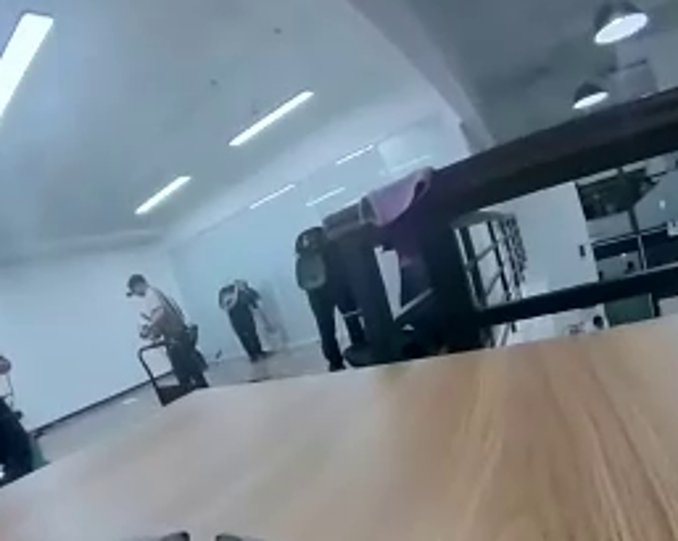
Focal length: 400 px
How far away does the surface at (162, 88) sit from the point where this was shot, in feet? Just the number. 13
Which is further into the scene, the surface at (249, 64) or the surface at (410, 135)? surface at (410, 135)
Calculate the distance from the surface at (362, 523) to the surface at (249, 64). [feet] Just the number. 16
Depth comparison between the surface at (402, 141) and the surface at (180, 484): which is farther? surface at (402, 141)
